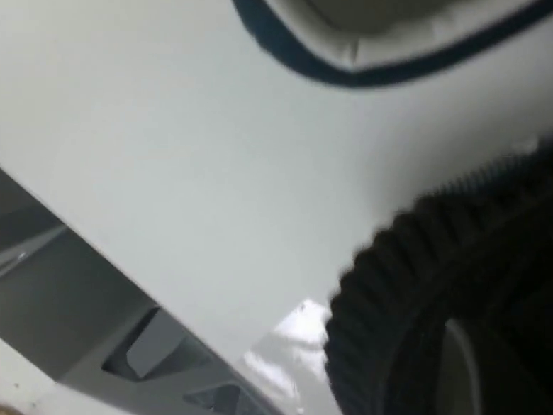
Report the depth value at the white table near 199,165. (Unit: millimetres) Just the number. 204
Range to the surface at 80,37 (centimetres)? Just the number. 19.1
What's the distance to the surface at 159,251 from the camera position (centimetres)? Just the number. 22.0
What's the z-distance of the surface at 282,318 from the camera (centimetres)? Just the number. 22.2
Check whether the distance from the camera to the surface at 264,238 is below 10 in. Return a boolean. true
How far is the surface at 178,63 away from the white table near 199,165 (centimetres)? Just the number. 3.3
